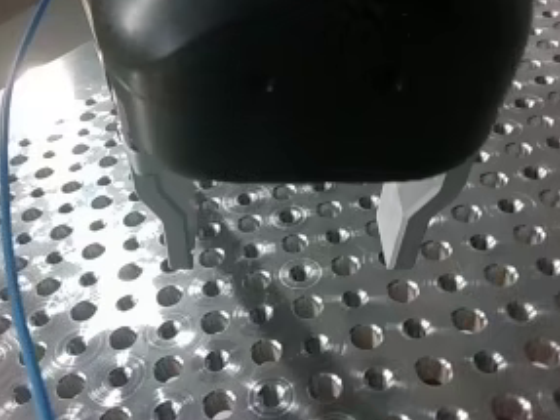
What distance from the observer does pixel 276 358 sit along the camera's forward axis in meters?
0.165

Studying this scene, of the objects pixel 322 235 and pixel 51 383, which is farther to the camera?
pixel 322 235

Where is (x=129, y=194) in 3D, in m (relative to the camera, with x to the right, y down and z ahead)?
(-0.060, -0.006, 0.233)

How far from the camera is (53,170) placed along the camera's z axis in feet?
0.829

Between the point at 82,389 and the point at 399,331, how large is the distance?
0.298ft

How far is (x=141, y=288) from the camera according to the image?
19.2 centimetres

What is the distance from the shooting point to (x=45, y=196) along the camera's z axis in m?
0.238

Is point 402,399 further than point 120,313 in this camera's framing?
No

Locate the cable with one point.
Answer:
(8, 254)

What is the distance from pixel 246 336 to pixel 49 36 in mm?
2316

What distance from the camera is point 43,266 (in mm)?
206

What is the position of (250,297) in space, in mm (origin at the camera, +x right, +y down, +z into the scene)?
(-9, 27, 182)

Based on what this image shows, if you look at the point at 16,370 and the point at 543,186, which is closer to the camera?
the point at 16,370

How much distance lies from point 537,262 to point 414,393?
5.9 cm

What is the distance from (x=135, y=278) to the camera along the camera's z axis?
0.643 feet

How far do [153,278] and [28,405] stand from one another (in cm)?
5.4

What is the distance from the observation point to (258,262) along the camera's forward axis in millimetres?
193

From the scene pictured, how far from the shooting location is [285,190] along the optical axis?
0.720ft
